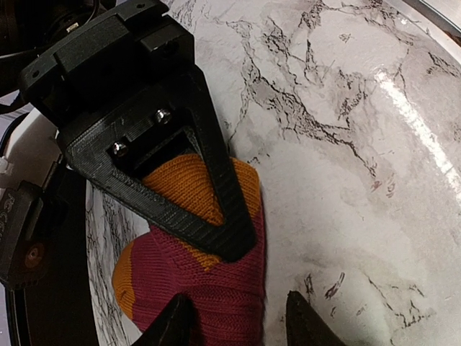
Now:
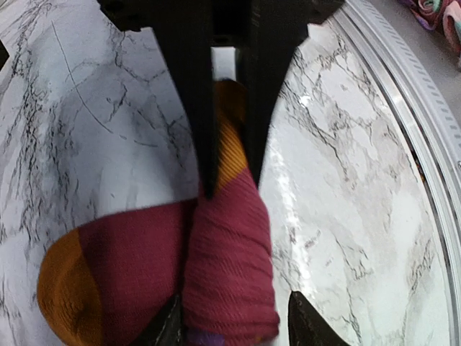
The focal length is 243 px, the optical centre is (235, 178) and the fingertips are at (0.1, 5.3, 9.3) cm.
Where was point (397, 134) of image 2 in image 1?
[450, 56]
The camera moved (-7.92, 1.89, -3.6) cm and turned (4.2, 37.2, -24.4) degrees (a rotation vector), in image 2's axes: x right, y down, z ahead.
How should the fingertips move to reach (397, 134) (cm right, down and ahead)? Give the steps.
Match in image 1: (450, 56)
Lens distortion: too large to triangulate
Estimated depth ≈ 15.9 cm
Right of the camera ≈ 12.6 cm
Down from the camera ≈ -3.4 cm
From the fingertips = (right, down, depth) − fingertips = (12.6, -3.4, 15.9) − (0.1, 5.3, 9.3) = (12.5, -8.7, 6.6) cm
Between the fingers? no
